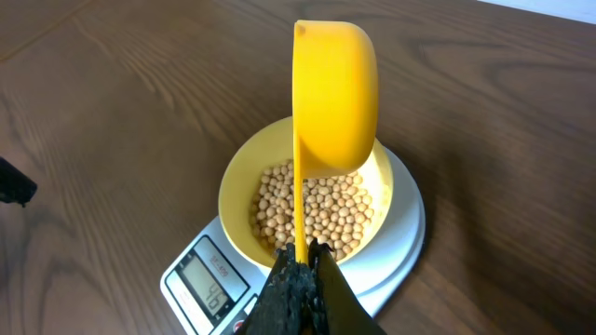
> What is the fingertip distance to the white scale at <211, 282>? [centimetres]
18 centimetres
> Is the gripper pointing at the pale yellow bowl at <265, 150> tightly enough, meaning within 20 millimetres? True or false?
False
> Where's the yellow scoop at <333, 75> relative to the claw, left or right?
Right
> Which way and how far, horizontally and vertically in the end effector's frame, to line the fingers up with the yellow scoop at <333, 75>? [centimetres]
Right 1 centimetre and up 6 centimetres
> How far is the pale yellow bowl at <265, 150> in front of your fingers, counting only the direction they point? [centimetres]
15 centimetres
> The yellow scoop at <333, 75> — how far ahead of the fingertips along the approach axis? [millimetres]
34 millimetres
